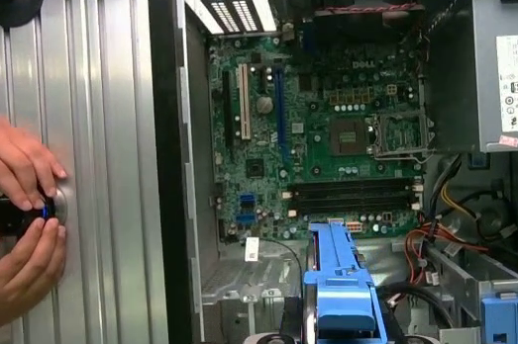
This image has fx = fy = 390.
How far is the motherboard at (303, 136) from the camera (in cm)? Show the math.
True span ≈ 25.1 cm
Endpoints: (213, 139), (431, 134)
Apparent span = √((431 - 213)² + (139 - 134)²) = 218 px
Depth = focal length · true span / apparent span = 390 · 25.1 / 218 = 44.9 cm
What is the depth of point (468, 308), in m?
0.340
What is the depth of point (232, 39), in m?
0.462
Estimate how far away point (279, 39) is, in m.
0.462
